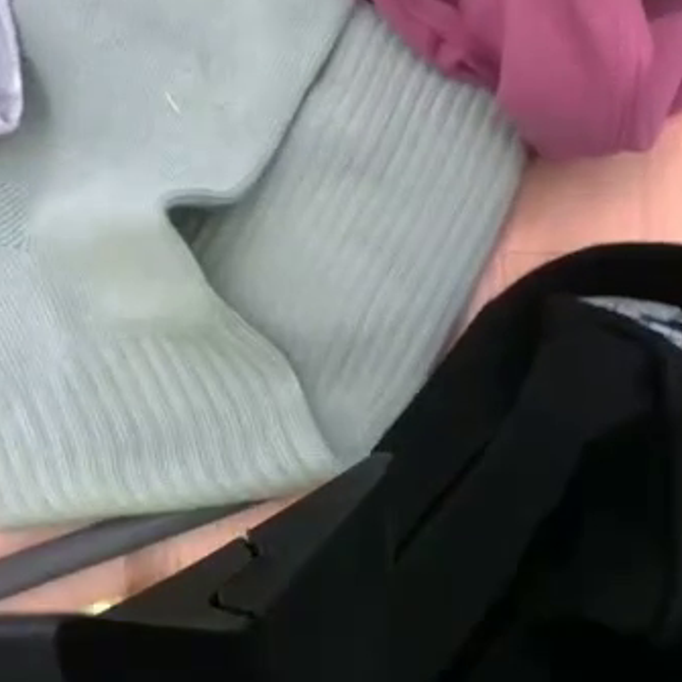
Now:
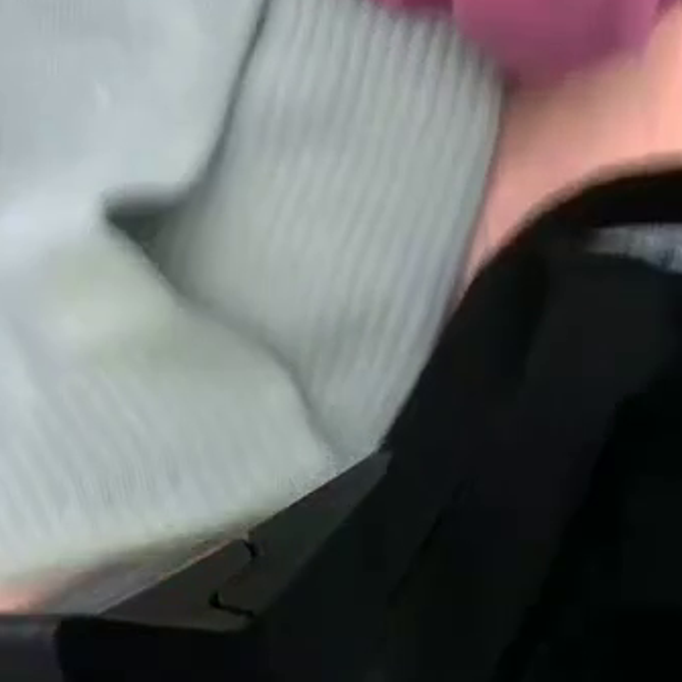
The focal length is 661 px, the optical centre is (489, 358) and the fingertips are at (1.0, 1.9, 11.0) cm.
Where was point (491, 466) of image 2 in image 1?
[469, 480]
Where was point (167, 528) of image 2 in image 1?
[168, 493]
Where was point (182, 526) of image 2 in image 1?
[182, 493]
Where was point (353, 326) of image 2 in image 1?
[362, 340]
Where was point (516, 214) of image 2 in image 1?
[519, 266]
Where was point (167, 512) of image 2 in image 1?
[170, 479]
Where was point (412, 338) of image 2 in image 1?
[412, 359]
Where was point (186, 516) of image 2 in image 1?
[187, 484]
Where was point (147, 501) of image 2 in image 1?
[152, 468]
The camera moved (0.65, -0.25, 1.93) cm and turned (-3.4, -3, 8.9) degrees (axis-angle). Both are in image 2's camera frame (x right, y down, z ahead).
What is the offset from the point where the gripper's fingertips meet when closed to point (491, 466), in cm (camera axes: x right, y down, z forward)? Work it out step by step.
Match in image 1: (469, 480)
Lens distortion: small
Corrected for the turn = (469, 480) rotated by (3.4, 3, -8.9) degrees = (519, 439)
Parallax in x = 519 - 491 = 28 px
Pixels from centre = 519 - 489 = 30 px
Depth = (focal length · move right - pixels from centre · move ahead) / parallax = (661 · 0.65 - 30 · 1.93) / 28 = (429.65 - 57.9) / 28 = 371.75 / 28 = 13.3 cm
Right of the camera = (x - centre x) · depth / focal length = (491 - 489) · 13.3 / 661 = 0.0 cm
Down from the camera = (y - centre y) · depth / focal length = (466 - 358) · 13.3 / 661 = 2.2 cm
From the fingertips = (right, down, depth) - fingertips = (0.0, 2.2, 13.3) - (1.0, 1.9, 11.0) = (-1.0, 0.3, 2.3) cm
If I closed now, would that point be between the fingertips? no
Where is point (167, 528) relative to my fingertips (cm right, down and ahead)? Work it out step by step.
Match in image 1: (168, 493)
Lens distortion: small
Corrected for the turn = (168, 493) rotated by (3.4, 3, -8.9) degrees = (234, 494)
Parallax in x = 234 - 167 = 67 px
Pixels from centre = 234 - 489 = -255 px
Depth = (focal length · move right - pixels from centre · move ahead) / parallax = (661 · 0.65 - (-255) · 1.93) / 67 = (429.65 - (-492.15)) / 67 = 921.8 / 67 = 13.8 cm
Right of the camera = (x - centre x) · depth / focal length = (167 - 489) · 13.8 / 661 = -6.7 cm
Down from the camera = (y - centre y) · depth / focal length = (528 - 358) · 13.8 / 661 = 3.5 cm
From the fingertips = (right, down, depth) - fingertips = (-6.7, 3.5, 13.8) - (1.0, 1.9, 11.0) = (-7.7, 1.6, 2.8) cm
If I closed now, would that point be between the fingertips? no
